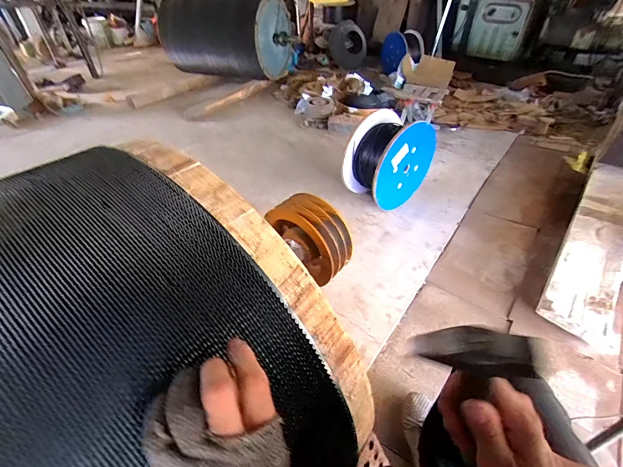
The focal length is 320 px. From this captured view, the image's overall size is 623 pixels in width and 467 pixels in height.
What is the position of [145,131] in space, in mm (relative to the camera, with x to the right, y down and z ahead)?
(-1176, -721, 2289)

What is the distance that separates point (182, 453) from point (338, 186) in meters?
1.58

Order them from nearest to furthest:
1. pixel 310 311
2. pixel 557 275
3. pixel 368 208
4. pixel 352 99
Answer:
1. pixel 310 311
2. pixel 557 275
3. pixel 368 208
4. pixel 352 99

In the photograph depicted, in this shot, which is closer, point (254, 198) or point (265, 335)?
point (265, 335)

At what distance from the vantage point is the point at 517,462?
25.9cm

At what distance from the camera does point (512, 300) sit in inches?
45.36

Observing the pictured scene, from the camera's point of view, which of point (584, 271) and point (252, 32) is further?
point (252, 32)

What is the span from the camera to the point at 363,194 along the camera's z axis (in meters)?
1.62

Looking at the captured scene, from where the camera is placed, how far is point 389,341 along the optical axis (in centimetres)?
103.6

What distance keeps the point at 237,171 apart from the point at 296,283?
59.92 inches

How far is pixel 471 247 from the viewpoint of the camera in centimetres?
138.1

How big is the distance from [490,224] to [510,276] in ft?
1.09

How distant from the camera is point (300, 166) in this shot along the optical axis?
1.93 m

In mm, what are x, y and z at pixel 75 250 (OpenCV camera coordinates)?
(-361, 26, 494)

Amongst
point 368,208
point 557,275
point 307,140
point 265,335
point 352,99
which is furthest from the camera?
point 352,99

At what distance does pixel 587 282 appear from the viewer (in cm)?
110.3

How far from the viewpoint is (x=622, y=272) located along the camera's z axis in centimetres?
113.9

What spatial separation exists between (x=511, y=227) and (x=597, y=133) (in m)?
1.40

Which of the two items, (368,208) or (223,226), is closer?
(223,226)

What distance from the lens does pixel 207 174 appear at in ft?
1.24

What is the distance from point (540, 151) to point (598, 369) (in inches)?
63.14

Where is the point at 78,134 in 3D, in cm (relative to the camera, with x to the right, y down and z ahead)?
(-163.1, -69.4, 226.7)

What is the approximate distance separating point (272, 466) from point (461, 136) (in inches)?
95.23
